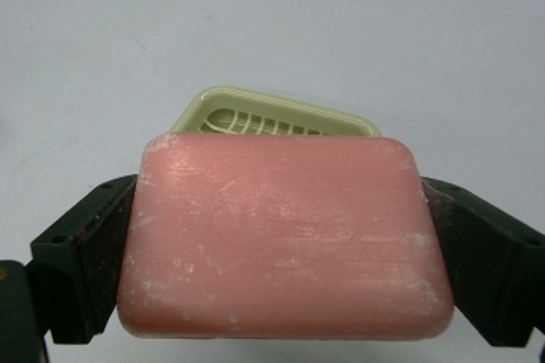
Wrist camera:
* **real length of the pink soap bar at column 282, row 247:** 0.071m
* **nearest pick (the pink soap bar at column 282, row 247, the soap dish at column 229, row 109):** the pink soap bar
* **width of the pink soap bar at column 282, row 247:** 0.049m
